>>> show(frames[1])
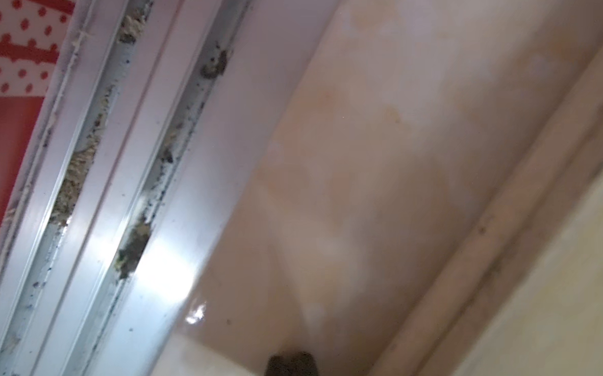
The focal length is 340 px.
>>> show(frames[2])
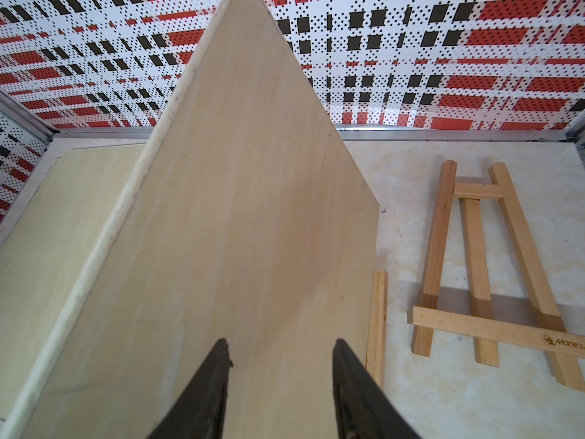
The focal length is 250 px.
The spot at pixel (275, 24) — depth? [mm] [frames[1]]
91 millimetres
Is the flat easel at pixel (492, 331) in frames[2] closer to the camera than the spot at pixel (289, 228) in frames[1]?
no
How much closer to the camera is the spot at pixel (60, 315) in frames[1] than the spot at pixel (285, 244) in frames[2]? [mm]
61 millimetres
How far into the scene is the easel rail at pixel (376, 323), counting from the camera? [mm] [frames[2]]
311 millimetres
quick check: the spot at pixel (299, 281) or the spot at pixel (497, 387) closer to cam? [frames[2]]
the spot at pixel (299, 281)
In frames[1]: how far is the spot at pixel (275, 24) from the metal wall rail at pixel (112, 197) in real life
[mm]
69 millimetres
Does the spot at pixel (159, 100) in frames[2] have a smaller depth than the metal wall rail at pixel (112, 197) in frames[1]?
no
